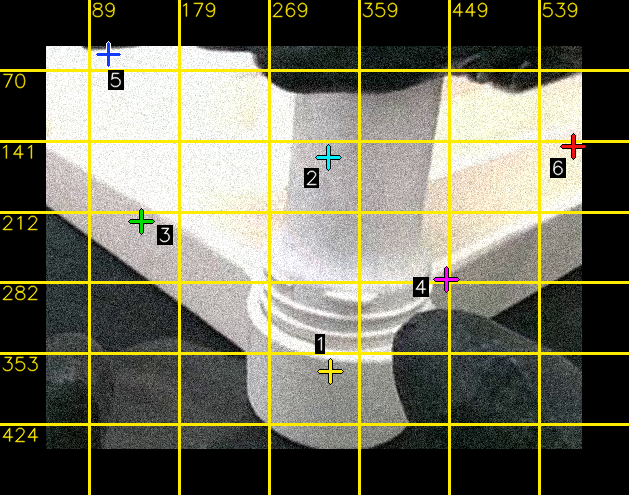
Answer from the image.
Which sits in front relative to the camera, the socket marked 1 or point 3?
socket marked 1
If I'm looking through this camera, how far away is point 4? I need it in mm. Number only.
238
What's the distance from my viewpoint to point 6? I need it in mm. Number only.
358
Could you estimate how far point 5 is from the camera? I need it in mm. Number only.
435
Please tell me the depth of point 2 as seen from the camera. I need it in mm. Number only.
177
